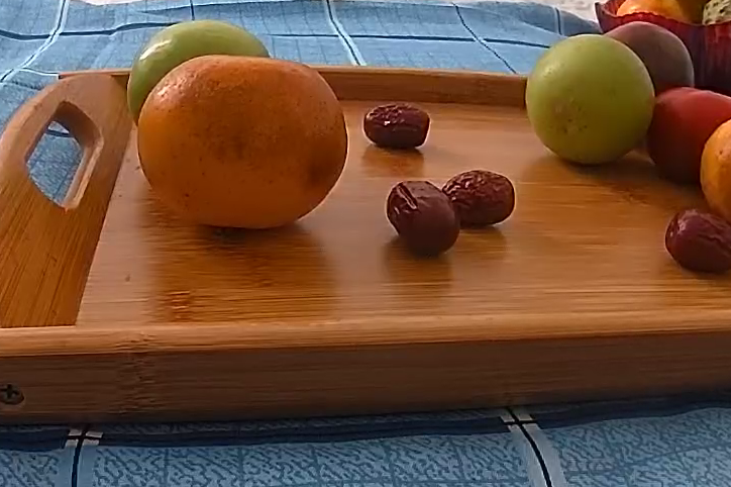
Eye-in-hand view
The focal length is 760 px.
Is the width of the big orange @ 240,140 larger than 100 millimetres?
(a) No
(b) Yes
a
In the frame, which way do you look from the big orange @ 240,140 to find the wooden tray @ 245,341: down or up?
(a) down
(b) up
a
